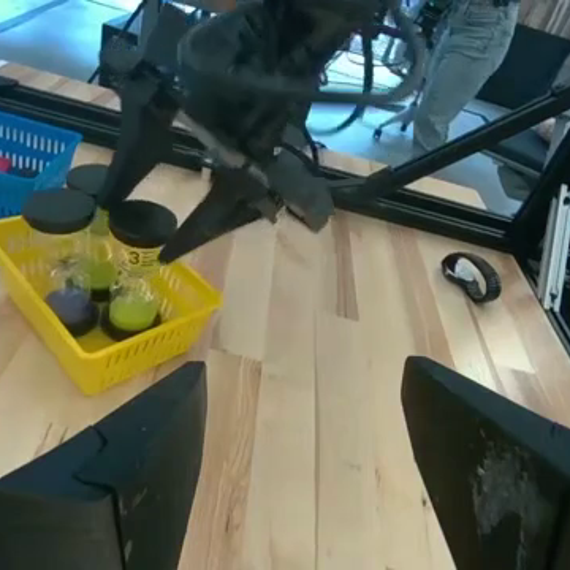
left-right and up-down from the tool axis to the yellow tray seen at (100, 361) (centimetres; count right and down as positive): -11, 9
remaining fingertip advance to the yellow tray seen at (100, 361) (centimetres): 19
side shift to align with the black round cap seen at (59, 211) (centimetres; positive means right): -14
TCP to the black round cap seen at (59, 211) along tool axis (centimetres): 23
